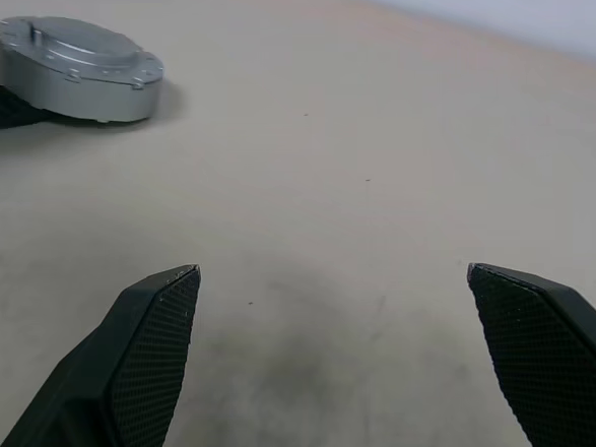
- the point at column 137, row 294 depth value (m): 0.075
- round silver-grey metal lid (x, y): column 74, row 66
